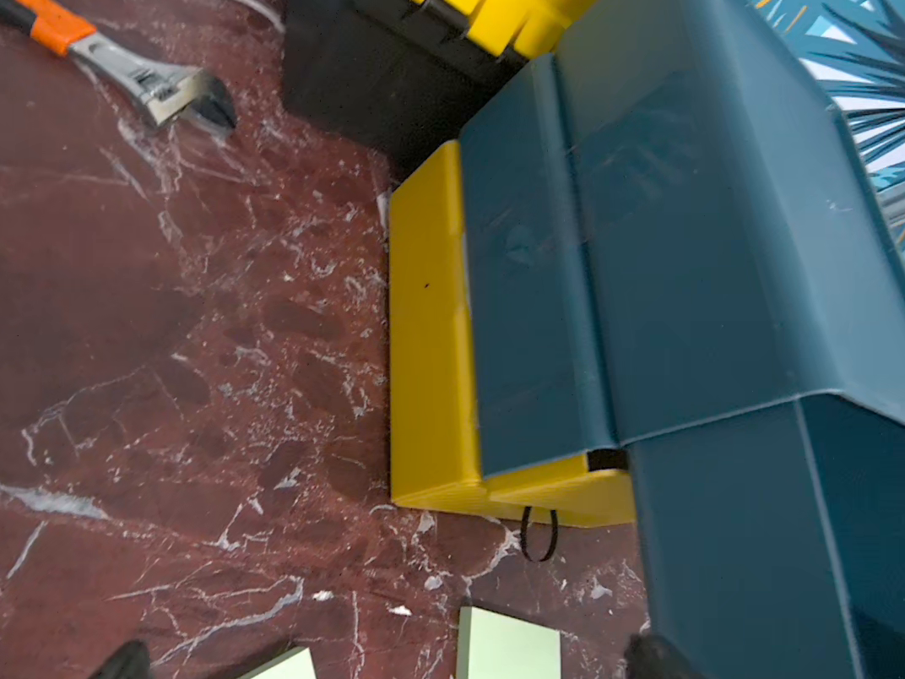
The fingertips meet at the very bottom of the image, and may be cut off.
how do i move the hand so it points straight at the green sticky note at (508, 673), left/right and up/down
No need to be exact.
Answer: Needs 7 centimetres right and 23 centimetres down to point at the green sticky note at (508, 673).
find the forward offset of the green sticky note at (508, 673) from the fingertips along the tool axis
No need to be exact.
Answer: Approximately 15 centimetres.
